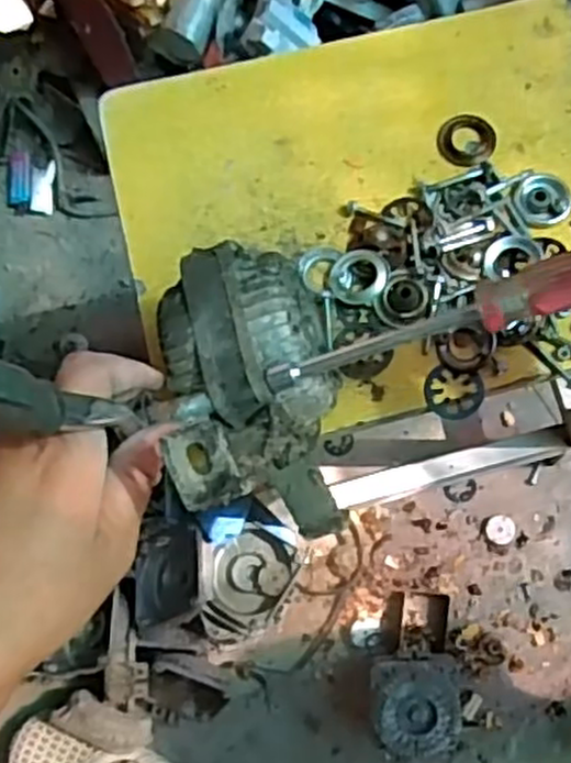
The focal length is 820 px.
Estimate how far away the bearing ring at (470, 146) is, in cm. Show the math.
Edges: (436, 140), (497, 140)
Actual size ≈ 3.6 cm
Apparent size = 497 - 436 = 61 px
Distance from the camera = focal length * actual size / apparent size = 820 * 3.6 / 61 = 48.4 cm
